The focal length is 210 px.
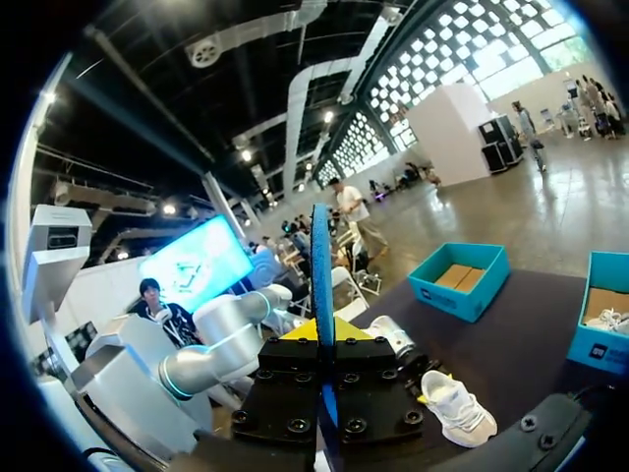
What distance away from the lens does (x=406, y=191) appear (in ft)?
23.232

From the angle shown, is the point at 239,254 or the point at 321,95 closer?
the point at 239,254

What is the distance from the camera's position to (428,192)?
6.205m

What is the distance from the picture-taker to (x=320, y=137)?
714.3 cm

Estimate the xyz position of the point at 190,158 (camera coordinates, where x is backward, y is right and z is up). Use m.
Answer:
(-4.373, -3.746, 2.253)

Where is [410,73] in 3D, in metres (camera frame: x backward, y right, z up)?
(-4.528, 2.588, 5.323)

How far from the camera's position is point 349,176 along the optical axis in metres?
7.558

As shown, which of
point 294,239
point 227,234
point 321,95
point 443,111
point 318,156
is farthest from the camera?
point 318,156

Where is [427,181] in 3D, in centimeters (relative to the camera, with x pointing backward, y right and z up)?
(-669.2, 358.1, 219.4)

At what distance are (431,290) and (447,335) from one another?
0.203 meters

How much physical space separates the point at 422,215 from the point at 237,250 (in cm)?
426.0

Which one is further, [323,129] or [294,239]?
[323,129]

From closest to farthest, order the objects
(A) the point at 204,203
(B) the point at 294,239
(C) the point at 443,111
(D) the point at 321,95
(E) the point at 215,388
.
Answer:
(E) the point at 215,388
(B) the point at 294,239
(C) the point at 443,111
(D) the point at 321,95
(A) the point at 204,203

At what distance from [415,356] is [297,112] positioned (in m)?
6.471

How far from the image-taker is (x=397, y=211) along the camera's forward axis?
20.111 feet

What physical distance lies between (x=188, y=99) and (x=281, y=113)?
9.499 feet

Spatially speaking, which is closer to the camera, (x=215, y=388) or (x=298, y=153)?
(x=215, y=388)

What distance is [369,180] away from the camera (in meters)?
7.432

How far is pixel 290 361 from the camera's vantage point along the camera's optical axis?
75 millimetres

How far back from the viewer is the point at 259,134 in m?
5.519

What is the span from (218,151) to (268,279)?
460.6 centimetres

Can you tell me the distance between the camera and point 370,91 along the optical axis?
6.022 meters

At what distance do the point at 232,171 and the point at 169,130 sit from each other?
3087 mm
